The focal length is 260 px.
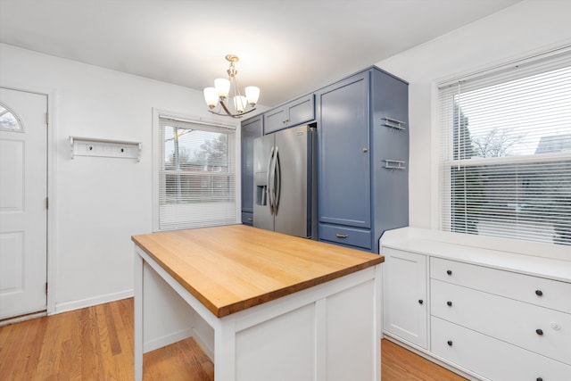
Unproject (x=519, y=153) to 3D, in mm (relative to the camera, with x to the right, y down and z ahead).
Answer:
(1726, -276, 1938)

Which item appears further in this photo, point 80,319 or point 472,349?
point 80,319

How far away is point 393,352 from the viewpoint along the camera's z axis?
2.00m

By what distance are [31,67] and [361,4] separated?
3.08 meters

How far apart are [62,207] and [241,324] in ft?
9.32

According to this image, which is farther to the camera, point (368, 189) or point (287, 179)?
point (287, 179)

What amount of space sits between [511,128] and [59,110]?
4056 millimetres

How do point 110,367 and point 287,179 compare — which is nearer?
point 110,367

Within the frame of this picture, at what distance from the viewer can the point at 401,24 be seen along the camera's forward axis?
6.98 feet

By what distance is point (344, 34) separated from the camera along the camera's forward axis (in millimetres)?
2262

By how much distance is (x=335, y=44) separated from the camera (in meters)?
2.42

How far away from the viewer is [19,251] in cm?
251

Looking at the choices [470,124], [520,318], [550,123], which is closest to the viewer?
[520,318]

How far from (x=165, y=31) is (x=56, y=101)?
4.71ft

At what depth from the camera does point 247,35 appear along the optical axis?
225cm

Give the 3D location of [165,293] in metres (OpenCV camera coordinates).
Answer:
(-0.81, 0.69, 1.78)

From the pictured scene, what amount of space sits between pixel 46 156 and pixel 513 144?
162 inches

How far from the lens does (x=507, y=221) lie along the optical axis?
6.57ft

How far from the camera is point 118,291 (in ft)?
9.73

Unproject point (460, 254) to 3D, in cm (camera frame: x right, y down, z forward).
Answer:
(123, 45, 185)

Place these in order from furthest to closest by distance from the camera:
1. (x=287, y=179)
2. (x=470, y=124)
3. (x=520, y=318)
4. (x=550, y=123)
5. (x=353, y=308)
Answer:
1. (x=287, y=179)
2. (x=470, y=124)
3. (x=550, y=123)
4. (x=520, y=318)
5. (x=353, y=308)

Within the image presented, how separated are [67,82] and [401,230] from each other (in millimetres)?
3625

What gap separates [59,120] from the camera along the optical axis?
266 cm
